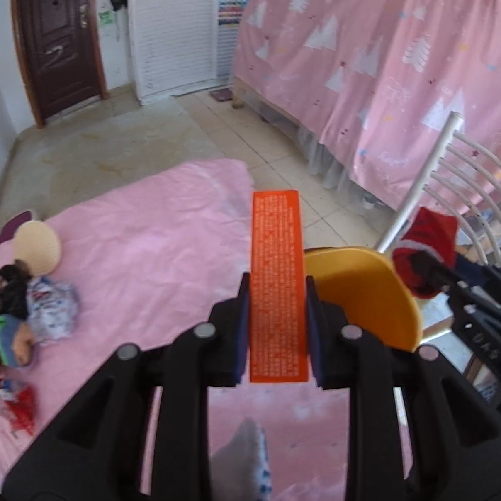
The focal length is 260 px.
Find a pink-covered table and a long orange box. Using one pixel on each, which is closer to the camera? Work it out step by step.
Pink-covered table: pixel (157, 227), depth ≈ 24.1 cm
Long orange box: pixel (278, 277), depth ≈ 10.8 cm
Depths: 10.8 < 24.1
Closer to the camera: long orange box
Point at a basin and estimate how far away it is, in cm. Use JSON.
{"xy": [360, 294], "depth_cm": 46.3}
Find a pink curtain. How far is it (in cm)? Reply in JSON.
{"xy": [418, 74], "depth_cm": 84.7}
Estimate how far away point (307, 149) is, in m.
1.44
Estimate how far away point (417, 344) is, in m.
0.30
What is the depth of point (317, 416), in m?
0.15
